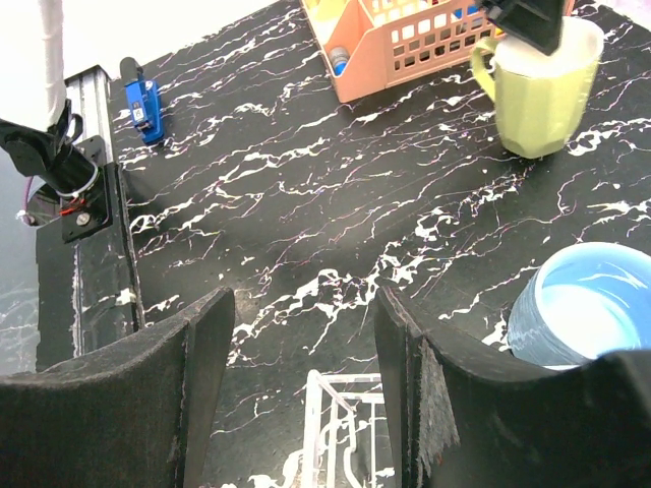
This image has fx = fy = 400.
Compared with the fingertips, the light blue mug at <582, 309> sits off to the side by 22.9 centimetres right.
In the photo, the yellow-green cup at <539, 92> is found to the right of the gripper.
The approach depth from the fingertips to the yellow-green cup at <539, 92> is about 24.0 centimetres.
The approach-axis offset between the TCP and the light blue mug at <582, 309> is 8.9 centimetres.
